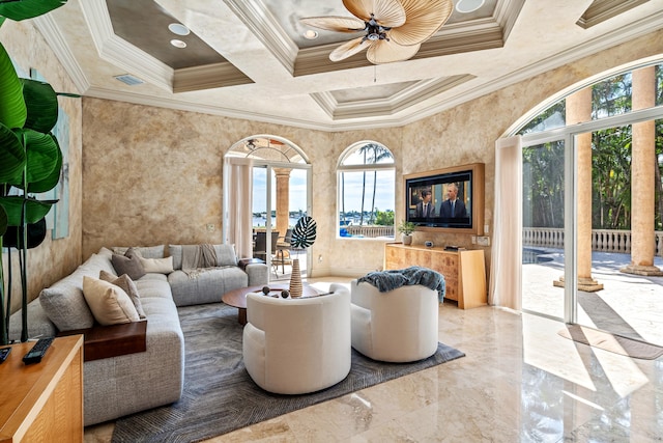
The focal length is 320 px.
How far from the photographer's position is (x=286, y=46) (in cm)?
392

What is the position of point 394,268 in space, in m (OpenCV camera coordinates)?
(1.14, 0.85, 5.86)

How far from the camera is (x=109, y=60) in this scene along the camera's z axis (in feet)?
12.6

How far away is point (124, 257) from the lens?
4.41 metres

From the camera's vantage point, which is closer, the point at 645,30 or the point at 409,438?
the point at 409,438

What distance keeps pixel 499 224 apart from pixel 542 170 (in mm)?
877

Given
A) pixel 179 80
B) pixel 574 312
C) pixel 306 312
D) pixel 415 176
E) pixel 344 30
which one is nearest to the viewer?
pixel 306 312

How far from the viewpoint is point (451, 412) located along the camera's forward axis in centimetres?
217

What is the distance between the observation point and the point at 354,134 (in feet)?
22.2

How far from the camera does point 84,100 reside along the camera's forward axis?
15.5 feet

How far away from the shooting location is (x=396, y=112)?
6000 mm

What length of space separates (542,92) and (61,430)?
526 cm

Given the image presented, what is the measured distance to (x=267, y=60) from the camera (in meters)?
3.87

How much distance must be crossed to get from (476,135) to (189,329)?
4.84m

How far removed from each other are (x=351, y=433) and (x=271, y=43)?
150 inches

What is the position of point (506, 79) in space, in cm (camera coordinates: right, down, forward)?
(239, -195, 442)

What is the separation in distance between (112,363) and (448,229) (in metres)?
4.68

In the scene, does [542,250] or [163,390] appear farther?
[542,250]

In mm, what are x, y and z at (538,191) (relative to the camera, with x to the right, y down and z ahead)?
(2743, -399, 4277)

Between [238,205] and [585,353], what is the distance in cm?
541

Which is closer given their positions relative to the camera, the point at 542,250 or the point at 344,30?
the point at 344,30

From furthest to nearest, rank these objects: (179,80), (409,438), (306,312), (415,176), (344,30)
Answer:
(415,176), (179,80), (344,30), (306,312), (409,438)

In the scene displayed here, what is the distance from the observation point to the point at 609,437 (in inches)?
75.7
